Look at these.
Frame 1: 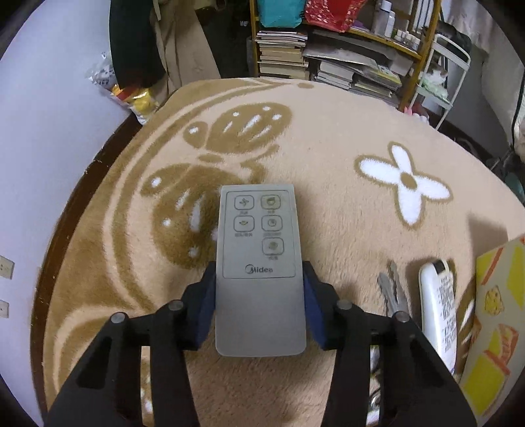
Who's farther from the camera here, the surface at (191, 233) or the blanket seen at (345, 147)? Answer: The blanket seen at (345, 147).
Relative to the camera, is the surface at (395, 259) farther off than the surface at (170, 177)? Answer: No.
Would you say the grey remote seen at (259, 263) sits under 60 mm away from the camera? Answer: No.
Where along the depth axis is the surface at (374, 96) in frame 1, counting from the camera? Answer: Around 687 mm.
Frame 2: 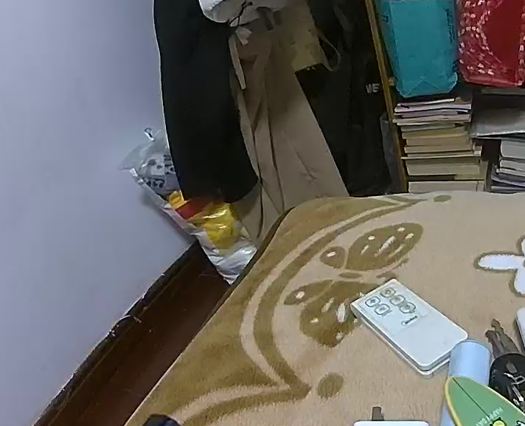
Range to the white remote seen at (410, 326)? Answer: Around 346 mm.
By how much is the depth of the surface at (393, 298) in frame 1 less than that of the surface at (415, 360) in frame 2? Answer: 205 mm.
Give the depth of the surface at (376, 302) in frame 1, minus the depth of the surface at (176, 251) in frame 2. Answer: -1260 mm.
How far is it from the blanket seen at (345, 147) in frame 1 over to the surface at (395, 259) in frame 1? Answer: Around 109 mm.
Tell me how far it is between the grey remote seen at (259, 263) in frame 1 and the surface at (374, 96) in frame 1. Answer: Around 953 mm.
